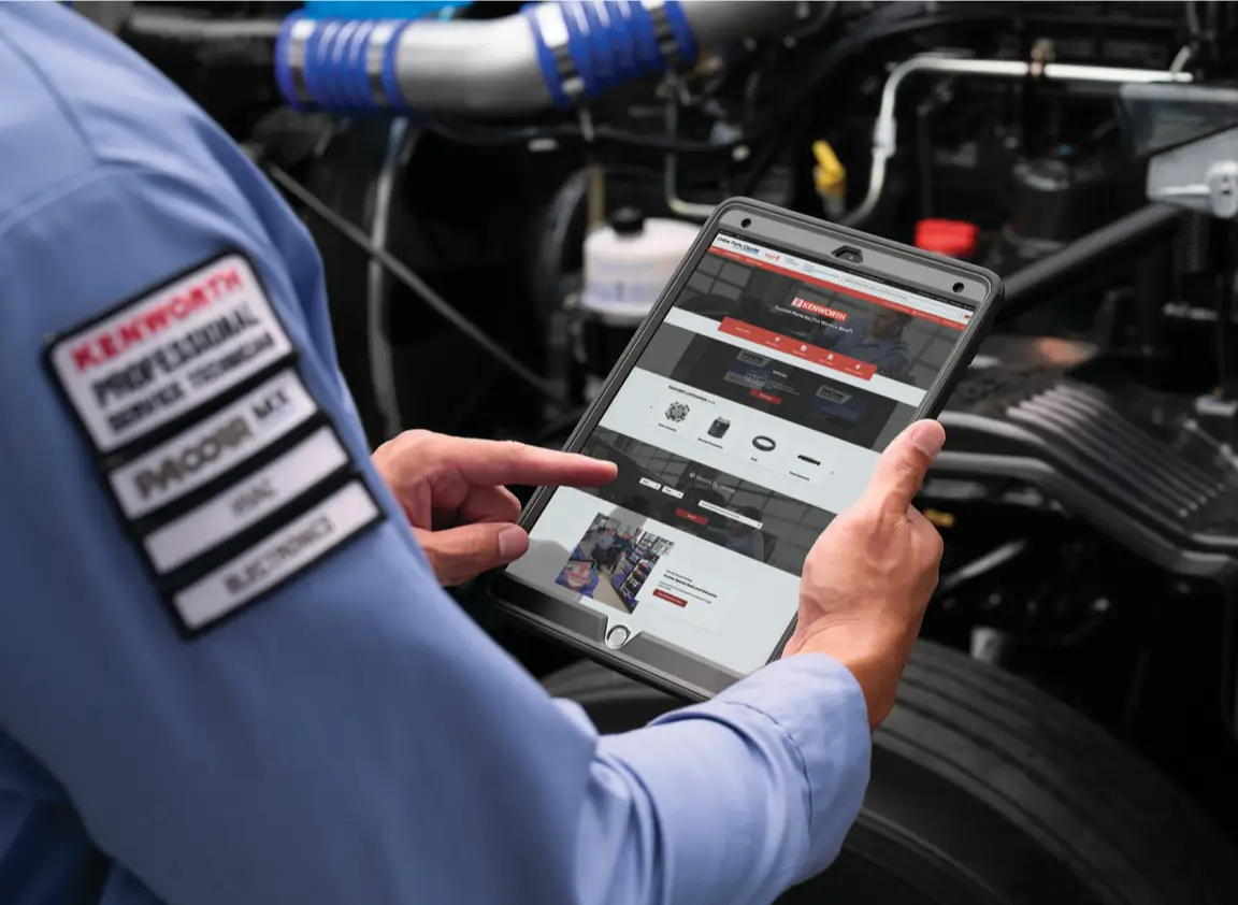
quick check: the tablet at 738,443 or the surface at 379,661 closer to cam? -> surface at 379,661
The embroidered patch at 210,439 is how far from the camera in inches? -> 31.1
how far is it the embroidered patch at 210,439 to the surface at 82,274
Give it in inches. -> 2.9
